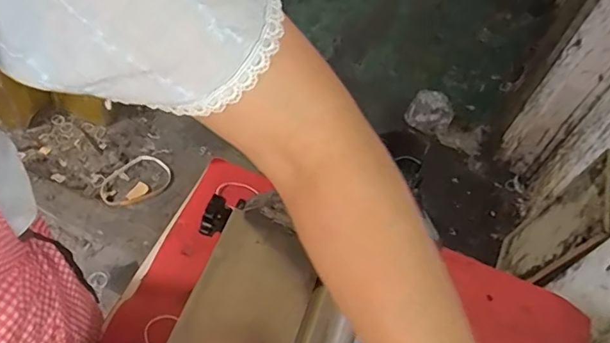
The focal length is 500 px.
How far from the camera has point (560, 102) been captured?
68.76 inches

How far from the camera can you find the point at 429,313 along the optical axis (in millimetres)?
259

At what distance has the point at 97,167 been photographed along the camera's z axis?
164.0cm

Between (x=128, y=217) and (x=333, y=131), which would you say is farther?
(x=128, y=217)

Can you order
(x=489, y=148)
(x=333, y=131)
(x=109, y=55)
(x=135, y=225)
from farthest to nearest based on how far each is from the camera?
(x=489, y=148) > (x=135, y=225) > (x=333, y=131) > (x=109, y=55)

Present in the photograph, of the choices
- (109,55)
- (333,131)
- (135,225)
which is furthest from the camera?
(135,225)

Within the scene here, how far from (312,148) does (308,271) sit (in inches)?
9.80

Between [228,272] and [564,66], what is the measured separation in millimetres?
1567

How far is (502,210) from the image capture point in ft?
5.869

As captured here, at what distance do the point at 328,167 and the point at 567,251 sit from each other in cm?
125.9

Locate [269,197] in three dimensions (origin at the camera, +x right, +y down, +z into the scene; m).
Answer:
(-0.036, 0.026, 0.475)

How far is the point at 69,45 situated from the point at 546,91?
71.69 inches

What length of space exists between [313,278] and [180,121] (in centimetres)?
135.9

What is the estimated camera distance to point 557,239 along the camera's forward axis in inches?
57.69

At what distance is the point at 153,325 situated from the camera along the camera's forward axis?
57.2 cm

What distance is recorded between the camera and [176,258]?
647mm

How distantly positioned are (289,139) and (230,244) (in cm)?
31.9

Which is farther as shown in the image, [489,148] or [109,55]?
[489,148]

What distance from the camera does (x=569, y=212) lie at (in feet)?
4.804

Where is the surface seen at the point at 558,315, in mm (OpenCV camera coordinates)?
(331, 194, 696)

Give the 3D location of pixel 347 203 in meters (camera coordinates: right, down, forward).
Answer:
(0.021, 0.018, 0.271)

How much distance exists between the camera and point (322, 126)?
27.4cm

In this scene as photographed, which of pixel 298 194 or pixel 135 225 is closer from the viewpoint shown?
pixel 298 194
